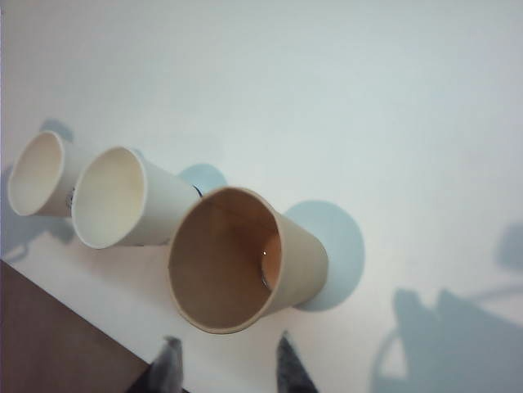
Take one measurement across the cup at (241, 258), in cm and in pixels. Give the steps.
Actual size ≈ 7.2 cm
Endpoints: (211, 192), (267, 314)
Size in the image = sqrt((267 - 211)^2 + (314 - 192)^2) = 134 px
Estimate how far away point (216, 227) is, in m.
0.229
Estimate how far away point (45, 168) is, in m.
0.336
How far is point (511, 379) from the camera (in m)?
0.200
